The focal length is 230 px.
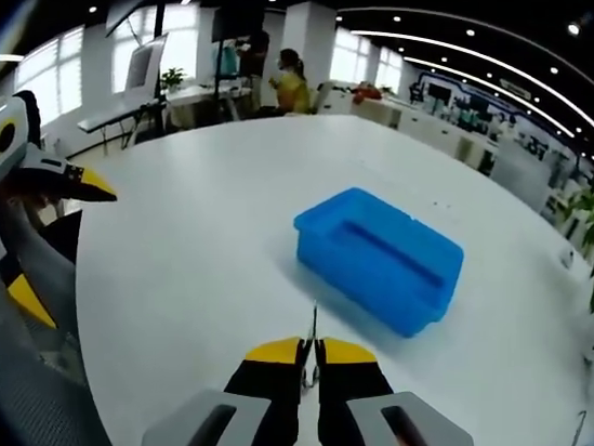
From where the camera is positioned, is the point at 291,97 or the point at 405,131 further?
the point at 405,131

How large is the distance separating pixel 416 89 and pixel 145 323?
6357 millimetres

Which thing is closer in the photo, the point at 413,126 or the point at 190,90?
the point at 190,90

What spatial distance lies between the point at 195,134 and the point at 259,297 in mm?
587

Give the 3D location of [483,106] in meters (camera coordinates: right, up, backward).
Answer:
(4.017, 2.592, -3.239)

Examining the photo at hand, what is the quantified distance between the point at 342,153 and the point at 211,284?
1.536ft

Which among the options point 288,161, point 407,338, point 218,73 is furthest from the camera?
point 218,73

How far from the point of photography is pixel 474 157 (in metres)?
3.157

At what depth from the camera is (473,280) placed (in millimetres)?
244

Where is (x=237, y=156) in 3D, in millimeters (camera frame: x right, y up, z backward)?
(-133, 147, -479)

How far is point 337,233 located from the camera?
29.4 centimetres

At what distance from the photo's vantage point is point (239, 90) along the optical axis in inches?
75.02

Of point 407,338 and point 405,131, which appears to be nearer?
point 407,338

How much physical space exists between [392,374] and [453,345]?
0.082 metres

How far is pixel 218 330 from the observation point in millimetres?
177

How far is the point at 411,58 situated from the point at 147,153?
6.581m

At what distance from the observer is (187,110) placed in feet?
8.021

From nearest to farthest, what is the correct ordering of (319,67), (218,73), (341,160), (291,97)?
(341,160), (218,73), (291,97), (319,67)

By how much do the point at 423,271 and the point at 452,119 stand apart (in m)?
5.533

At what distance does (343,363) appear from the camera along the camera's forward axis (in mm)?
74

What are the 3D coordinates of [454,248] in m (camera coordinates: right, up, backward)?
(0.182, -0.029, -0.216)

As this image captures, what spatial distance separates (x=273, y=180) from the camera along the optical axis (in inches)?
15.73

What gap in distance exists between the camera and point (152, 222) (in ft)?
0.917
